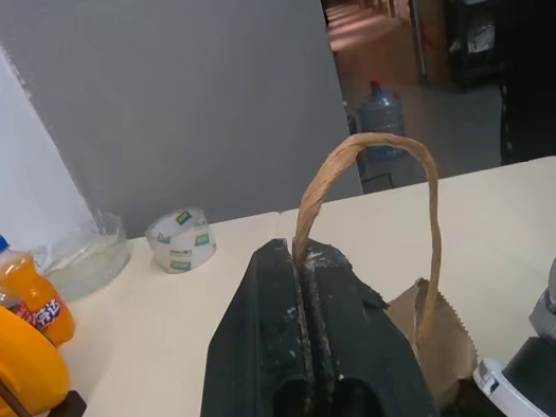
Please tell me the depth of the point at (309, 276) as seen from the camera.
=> 7.5 cm
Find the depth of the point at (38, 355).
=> 31.3 cm
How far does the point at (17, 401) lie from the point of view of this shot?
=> 32.4 cm
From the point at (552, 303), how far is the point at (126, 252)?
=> 58.2 cm
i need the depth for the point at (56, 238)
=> 70.1 cm
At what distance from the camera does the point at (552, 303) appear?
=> 19.2 cm
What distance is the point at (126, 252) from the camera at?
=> 64.6 cm
